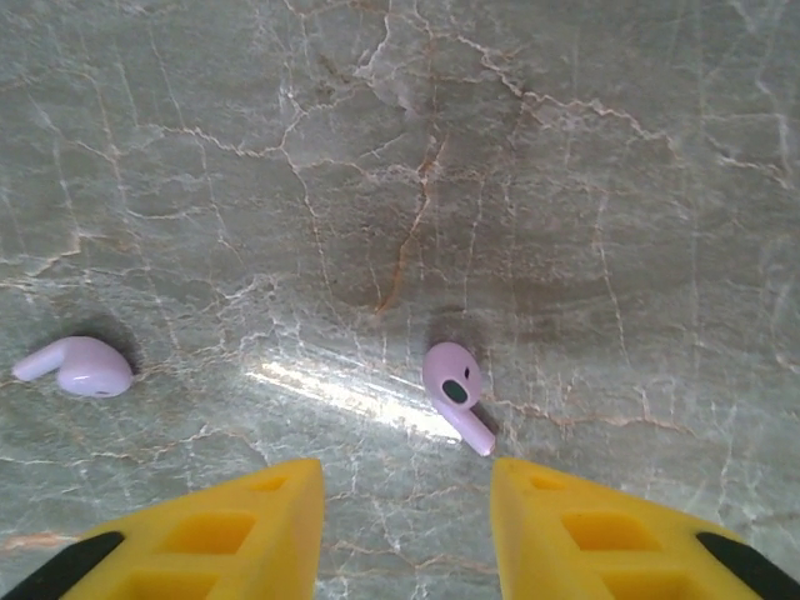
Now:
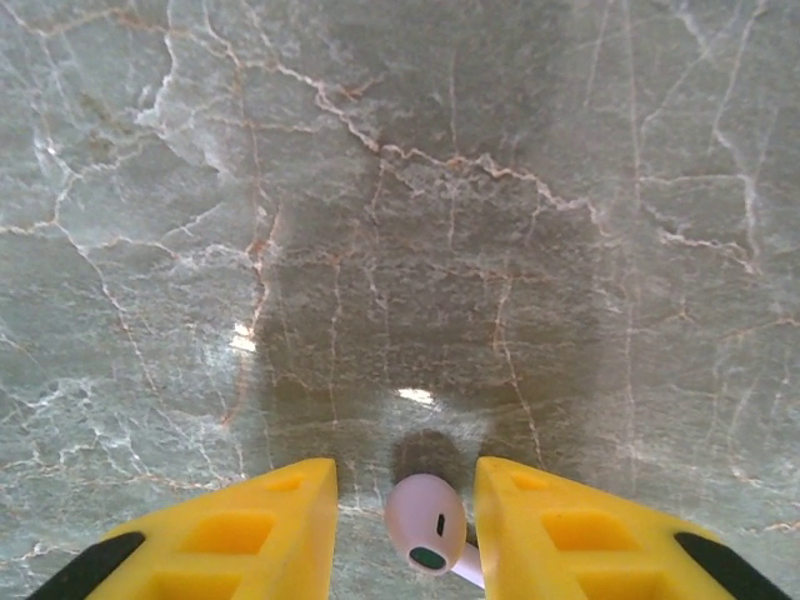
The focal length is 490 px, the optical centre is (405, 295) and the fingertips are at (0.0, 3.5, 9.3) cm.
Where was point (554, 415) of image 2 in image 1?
[635, 306]
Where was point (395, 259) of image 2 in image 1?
[525, 176]
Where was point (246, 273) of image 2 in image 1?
[414, 186]
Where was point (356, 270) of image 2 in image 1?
[496, 185]
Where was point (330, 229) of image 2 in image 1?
[480, 153]
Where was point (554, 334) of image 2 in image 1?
[638, 236]
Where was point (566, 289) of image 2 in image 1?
[649, 200]
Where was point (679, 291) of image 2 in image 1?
[732, 203]
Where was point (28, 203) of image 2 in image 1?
[264, 133]
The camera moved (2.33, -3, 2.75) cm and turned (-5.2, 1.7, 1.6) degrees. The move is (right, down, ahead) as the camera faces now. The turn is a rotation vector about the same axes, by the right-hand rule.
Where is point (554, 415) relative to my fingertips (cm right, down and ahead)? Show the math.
Same point in image 1: (635, 306)
Lens distortion: small
Without the rotation = (635, 306) rotated by (5.2, -1.7, -1.6) degrees = (618, 255)
Shift in y = 255 − 415 = -160 px
Pixels from centre = 255 − 295 = -40 px
Depth = (focal length × move down − pixels from centre × move ahead) ÷ shift = (490 × (-3) − (-40) × 2.75) ÷ (-160) = (-1470 − (-110)) ÷ (-160) = -1360 ÷ (-160) = 8.5 cm
Right of the camera = (x − centre x) × depth ÷ focal length = (554 − 405) × 8.5 ÷ 490 = 2.6 cm
Down from the camera = (y − centre y) × depth ÷ focal length = (415 − 295) × 8.5 ÷ 490 = 2.1 cm
Offset = (right, down, depth) − fingertips = (2.6, 2.1, 8.5) − (0.0, 3.5, 9.3) = (2.6, -1.4, -0.8) cm
Is that point where the fingertips would close? maybe
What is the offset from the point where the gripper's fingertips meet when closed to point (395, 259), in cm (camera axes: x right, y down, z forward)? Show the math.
Same point in image 1: (525, 176)
Lens distortion: small
Without the rotation = (525, 176) rotated by (5.2, -1.7, -1.6) degrees = (509, 125)
Shift in y = 125 − 259 = -134 px
Pixels from centre = 125 − 295 = -170 px
Depth = (focal length × move down − pixels from centre × move ahead) ÷ shift = (490 × (-3) − (-170) × 2.75) ÷ (-134) = (-1470 − (-467.5)) ÷ (-134) = -1002.5 ÷ (-134) = 7.5 cm
Right of the camera = (x − centre x) × depth ÷ focal length = (395 − 405) × 7.5 ÷ 490 = -0.2 cm
Down from the camera = (y − centre y) × depth ÷ focal length = (259 − 295) × 7.5 ÷ 490 = -0.6 cm
Offset = (right, down, depth) − fingertips = (-0.2, -0.6, 7.5) − (0.0, 3.5, 9.3) = (-0.2, -4.1, -1.8) cm
Is that point where the fingertips would close? no
